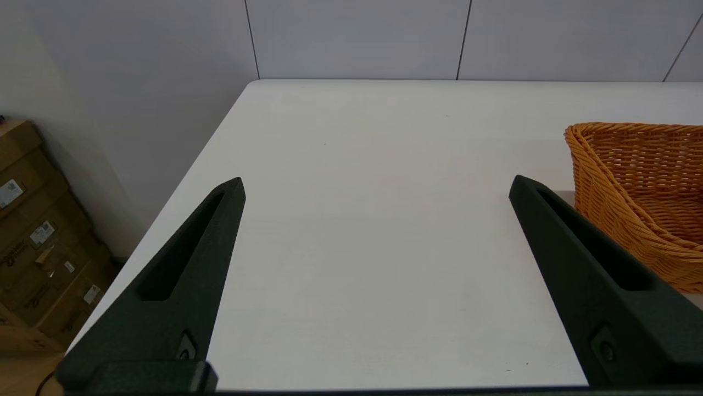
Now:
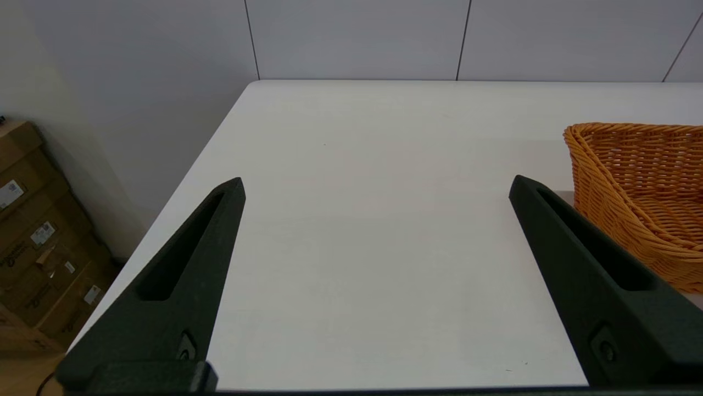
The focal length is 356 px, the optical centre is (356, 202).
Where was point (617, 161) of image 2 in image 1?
[618, 161]
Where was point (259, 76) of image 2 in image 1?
[259, 75]
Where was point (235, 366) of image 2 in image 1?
[235, 365]
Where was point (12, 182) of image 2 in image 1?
[11, 182]
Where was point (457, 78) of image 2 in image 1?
[457, 78]
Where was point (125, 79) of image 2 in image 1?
[125, 78]
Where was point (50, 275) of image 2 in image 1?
[50, 274]
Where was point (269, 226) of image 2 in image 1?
[269, 225]
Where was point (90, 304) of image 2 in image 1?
[89, 304]
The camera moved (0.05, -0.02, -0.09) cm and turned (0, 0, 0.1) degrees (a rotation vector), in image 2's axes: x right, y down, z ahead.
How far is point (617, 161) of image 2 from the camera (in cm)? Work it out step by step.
In image 1: (618, 161)
Lens distortion: small
Without the rotation = (618, 161) rotated by (0, 0, -0.1) degrees = (618, 161)
Shift in x = 618 − 617 = 1 px, too small to triangulate
Depth ≈ 40.5 cm
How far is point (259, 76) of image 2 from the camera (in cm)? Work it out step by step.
In image 1: (259, 75)
Lens distortion: small
Without the rotation = (259, 75) rotated by (0, 0, -0.1) degrees = (259, 75)
Shift in y = 75 − 76 = -1 px, too small to triangulate
Depth ≈ 70.8 cm
